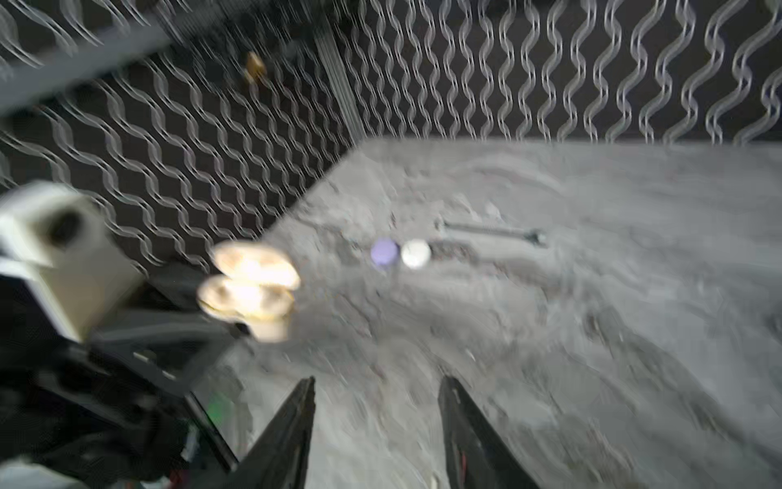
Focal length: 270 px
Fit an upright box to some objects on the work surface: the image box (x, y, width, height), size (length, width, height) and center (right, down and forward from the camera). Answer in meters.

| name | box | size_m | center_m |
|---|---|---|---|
| white round object | [401, 239, 31, 30] | [0.045, 0.041, 0.022] | [0.043, 0.018, 0.455] |
| purple round object | [371, 238, 28, 29] | [0.046, 0.041, 0.020] | [-0.009, 0.016, 0.478] |

